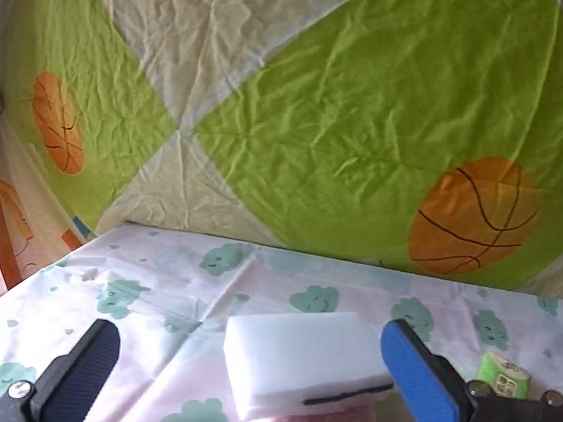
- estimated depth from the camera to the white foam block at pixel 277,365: 14.2 centimetres
